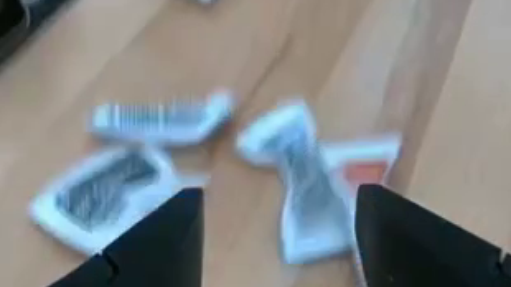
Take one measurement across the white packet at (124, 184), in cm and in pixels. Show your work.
Physical span ≈ 4.9 cm
Edges: (50, 232), (167, 157)
Span in pixels = √((167 - 50)² + (232 - 157)²) = 139 px
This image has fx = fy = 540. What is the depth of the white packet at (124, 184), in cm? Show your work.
Depth = focal length × physical span / span in pixels = 540 × 4.9 / 139 = 19.0 cm
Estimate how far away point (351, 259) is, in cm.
18.1
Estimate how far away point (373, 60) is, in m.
0.243
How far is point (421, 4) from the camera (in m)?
0.269
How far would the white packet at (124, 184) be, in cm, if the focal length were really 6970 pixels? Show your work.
Depth = focal length × physical span / span in pixels = 6970 × 4.9 / 139 = 245.7 cm
